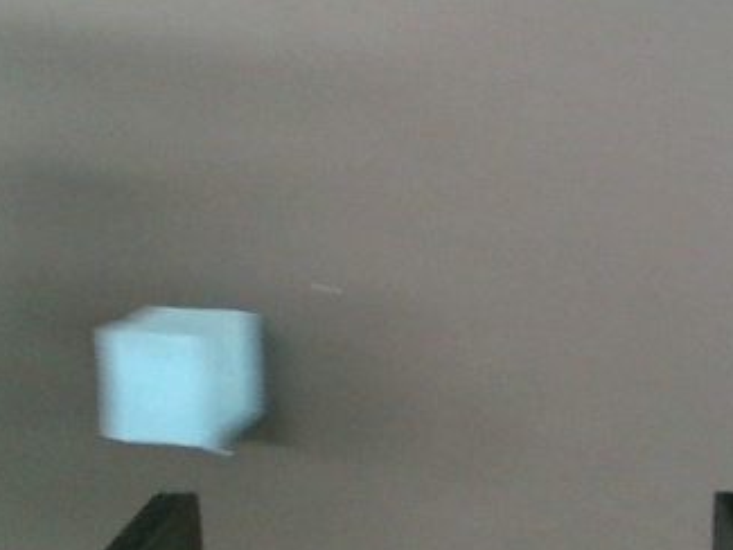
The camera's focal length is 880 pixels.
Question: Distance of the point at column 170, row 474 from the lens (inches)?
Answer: 22in

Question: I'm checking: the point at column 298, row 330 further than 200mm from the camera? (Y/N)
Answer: Y

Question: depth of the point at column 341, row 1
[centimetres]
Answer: 48cm

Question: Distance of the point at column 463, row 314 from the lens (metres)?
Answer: 0.50m

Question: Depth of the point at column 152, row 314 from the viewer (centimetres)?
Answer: 55cm

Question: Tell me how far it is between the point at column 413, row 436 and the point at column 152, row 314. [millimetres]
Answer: 172mm

